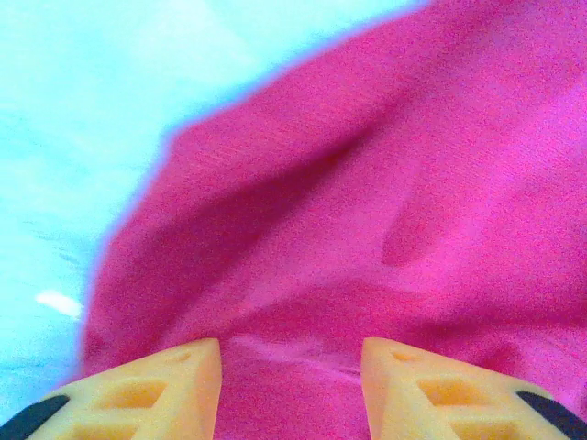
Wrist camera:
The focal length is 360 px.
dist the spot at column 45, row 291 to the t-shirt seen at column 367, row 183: 0.100 metres
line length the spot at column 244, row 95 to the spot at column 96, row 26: 0.040 metres
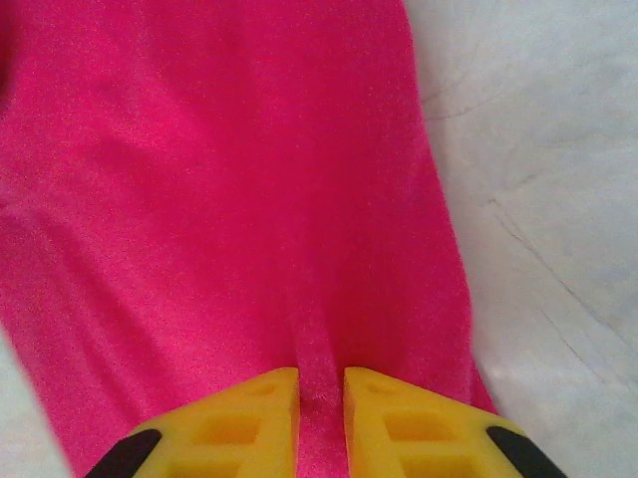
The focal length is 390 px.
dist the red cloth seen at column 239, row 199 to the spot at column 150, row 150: 0.034 metres
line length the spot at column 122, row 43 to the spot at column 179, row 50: 0.023 metres
